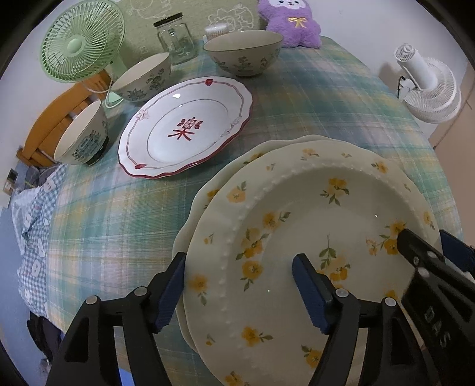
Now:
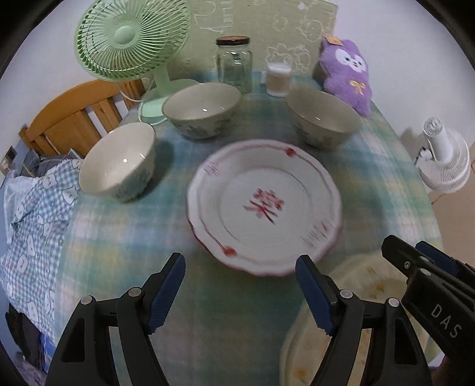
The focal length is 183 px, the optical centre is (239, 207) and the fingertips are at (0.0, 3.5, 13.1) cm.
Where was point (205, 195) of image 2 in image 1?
[134, 135]
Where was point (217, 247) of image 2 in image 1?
[132, 166]
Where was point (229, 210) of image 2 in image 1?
[155, 141]
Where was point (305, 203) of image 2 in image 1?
[222, 116]
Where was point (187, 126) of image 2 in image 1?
[127, 92]
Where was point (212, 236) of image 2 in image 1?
[133, 160]
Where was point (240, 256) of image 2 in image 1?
[147, 167]
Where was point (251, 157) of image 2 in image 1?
[176, 97]
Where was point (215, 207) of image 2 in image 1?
[144, 142]
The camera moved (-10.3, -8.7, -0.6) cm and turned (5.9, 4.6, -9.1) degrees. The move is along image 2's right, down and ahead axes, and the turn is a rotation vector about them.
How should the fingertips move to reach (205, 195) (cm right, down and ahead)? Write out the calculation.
Same point in image 1: (134, 135)
Lens distortion: too large to triangulate
Depth ~ 20.9 cm
Right of the camera = (x - centre x) * depth / focal length = (205 - 239) * 20.9 / 183 = -3.9 cm
Down from the camera = (y - centre y) * depth / focal length = (195 - 207) * 20.9 / 183 = -1.4 cm
Offset = (right, down, depth) - fingertips = (-3.9, -1.4, 20.9) - (0.0, 3.5, 13.1) = (-3.9, -4.9, 7.8) cm
Would the fingertips close on that exact spot? no
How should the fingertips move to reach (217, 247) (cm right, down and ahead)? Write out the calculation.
Same point in image 1: (132, 166)
Lens distortion: too large to triangulate
Depth ~ 17.2 cm
Right of the camera = (x - centre x) * depth / focal length = (217 - 239) * 17.2 / 183 = -2.1 cm
Down from the camera = (y - centre y) * depth / focal length = (247 - 207) * 17.2 / 183 = 3.8 cm
Offset = (right, down, depth) - fingertips = (-2.1, 3.8, 17.2) - (0.0, 3.5, 13.1) = (-2.1, 0.3, 4.1) cm
Would the fingertips close on that exact spot? no
